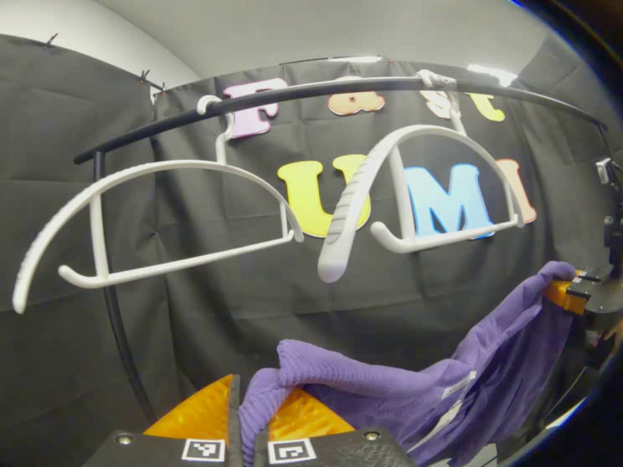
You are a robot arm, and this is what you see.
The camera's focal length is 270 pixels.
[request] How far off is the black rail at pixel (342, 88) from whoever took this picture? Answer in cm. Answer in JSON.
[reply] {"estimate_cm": 25.7}
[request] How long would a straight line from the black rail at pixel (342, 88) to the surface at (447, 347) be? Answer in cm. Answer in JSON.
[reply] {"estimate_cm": 96.4}
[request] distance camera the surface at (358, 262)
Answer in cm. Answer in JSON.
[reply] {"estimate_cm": 89.7}
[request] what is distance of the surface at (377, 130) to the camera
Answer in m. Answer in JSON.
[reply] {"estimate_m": 1.081}
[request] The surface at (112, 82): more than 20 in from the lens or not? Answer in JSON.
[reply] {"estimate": true}
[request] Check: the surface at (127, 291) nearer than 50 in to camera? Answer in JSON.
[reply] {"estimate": true}
